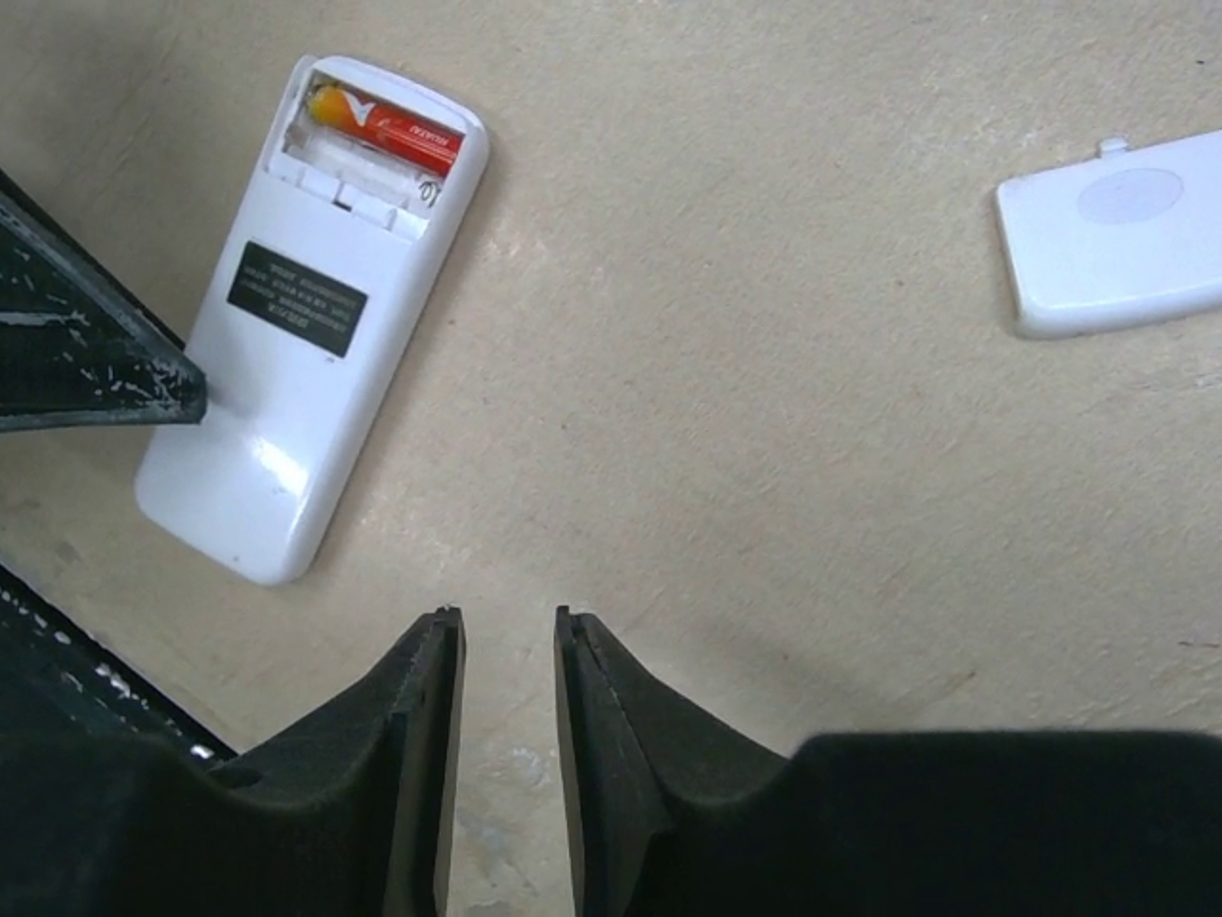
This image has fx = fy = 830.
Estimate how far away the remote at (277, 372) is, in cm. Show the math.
Actual span: about 13.2 cm
Opposite edges: (200, 550), (407, 79)
Apparent span = sqrt((407 - 200)^2 + (550 - 79)^2) = 514 px
Depth = focal length * actual span / apparent span = 830 * 13.2 / 514 = 21.3 cm
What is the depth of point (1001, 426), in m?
0.185
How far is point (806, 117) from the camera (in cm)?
19.1
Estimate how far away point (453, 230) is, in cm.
20.2
